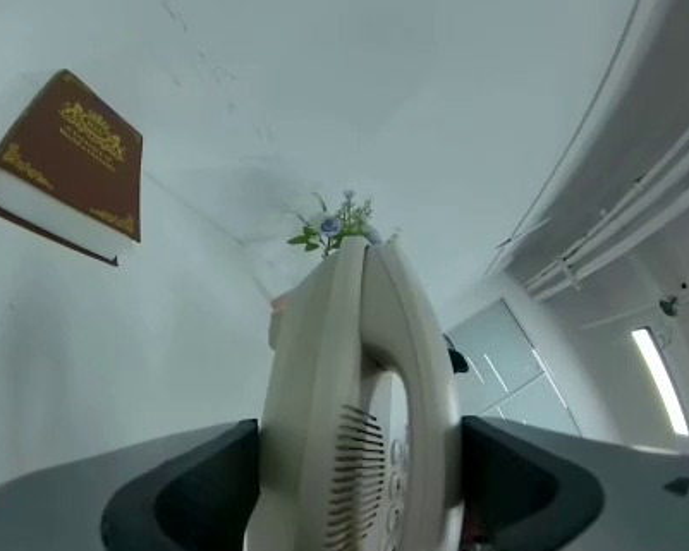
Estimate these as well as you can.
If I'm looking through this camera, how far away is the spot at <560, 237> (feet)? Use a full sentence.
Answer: In this image, the depth of the spot at <560, 237> is roughly 8ft.
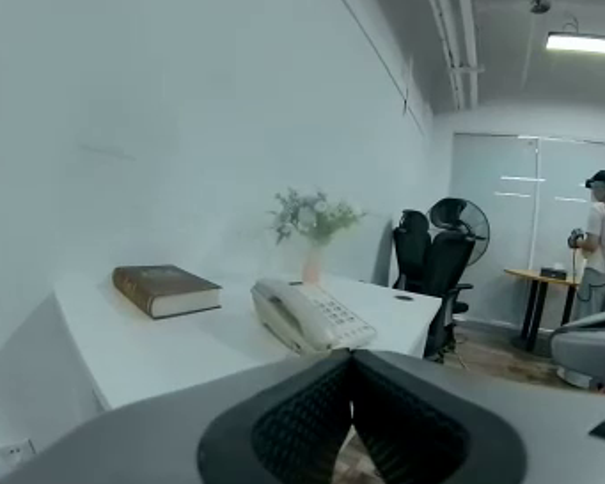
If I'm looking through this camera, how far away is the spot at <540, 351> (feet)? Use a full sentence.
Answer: In this image, the depth of the spot at <540, 351> is roughly 6ft.
